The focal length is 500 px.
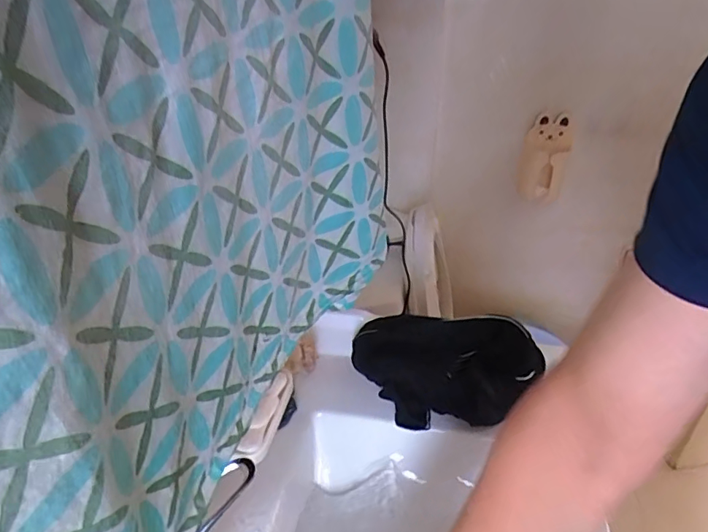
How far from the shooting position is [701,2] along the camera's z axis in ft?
4.714

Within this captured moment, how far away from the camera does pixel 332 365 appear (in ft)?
2.380

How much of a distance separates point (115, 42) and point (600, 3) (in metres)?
1.692

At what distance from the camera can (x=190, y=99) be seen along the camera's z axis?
0.219m

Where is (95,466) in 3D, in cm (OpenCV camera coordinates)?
(-9.4, 7.3, 18.0)

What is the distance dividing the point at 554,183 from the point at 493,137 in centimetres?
24.3

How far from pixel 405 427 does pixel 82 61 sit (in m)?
0.576

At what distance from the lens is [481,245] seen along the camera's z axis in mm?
1592

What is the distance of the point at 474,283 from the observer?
1583 mm

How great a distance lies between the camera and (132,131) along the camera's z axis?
18.8 centimetres

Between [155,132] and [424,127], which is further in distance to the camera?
[424,127]

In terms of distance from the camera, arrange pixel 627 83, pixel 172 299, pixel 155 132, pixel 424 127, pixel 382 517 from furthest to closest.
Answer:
pixel 627 83 > pixel 424 127 > pixel 382 517 > pixel 172 299 > pixel 155 132

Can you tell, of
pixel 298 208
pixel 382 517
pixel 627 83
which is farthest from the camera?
pixel 627 83

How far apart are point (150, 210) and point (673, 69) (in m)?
1.757

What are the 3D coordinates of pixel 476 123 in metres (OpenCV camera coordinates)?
(0.371, -0.431, 1.504)

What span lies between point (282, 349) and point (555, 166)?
51.50 inches

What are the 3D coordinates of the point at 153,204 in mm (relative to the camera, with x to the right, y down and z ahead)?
(-84, -26, 207)

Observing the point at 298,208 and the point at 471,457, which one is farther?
the point at 471,457

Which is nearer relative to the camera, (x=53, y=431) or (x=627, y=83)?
(x=53, y=431)

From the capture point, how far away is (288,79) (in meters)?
0.304

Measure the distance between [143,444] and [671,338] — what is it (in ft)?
0.992

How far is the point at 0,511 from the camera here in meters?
0.146

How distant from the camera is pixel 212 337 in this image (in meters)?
0.274
